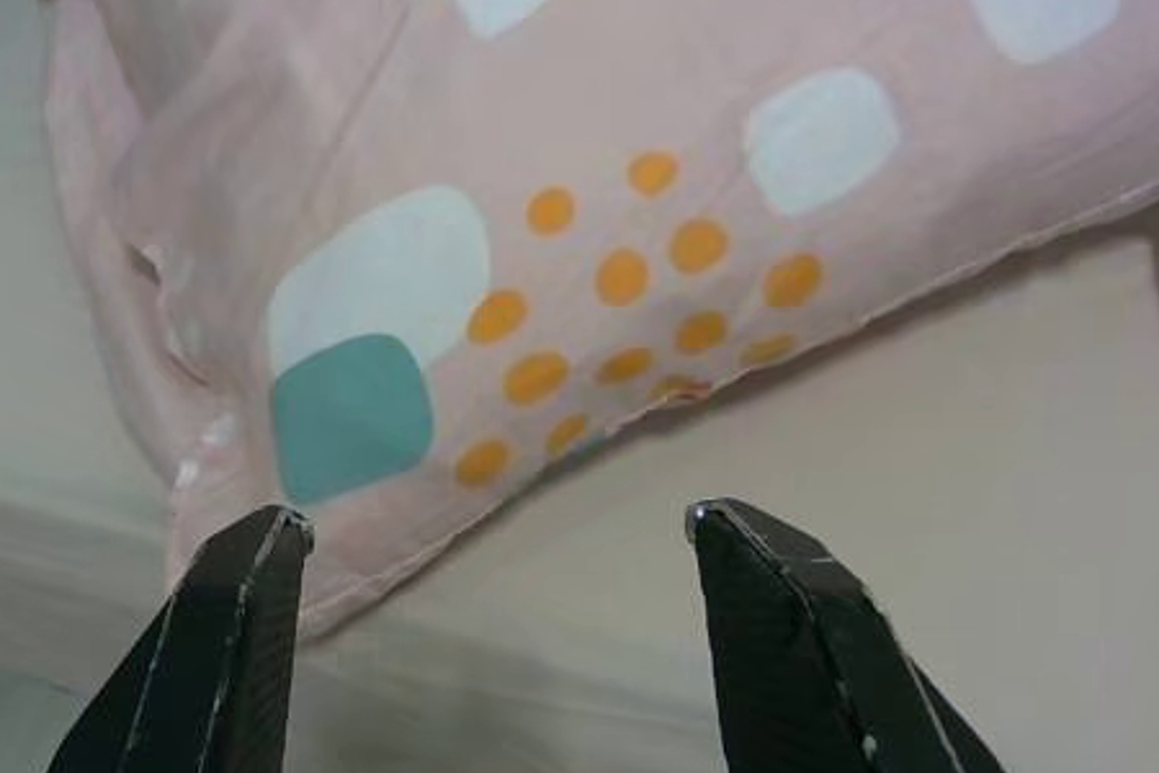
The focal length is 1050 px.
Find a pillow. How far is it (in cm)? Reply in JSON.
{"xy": [480, 140], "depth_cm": 27.8}
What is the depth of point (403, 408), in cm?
28.1
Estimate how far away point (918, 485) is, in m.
0.338
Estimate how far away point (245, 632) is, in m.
0.084
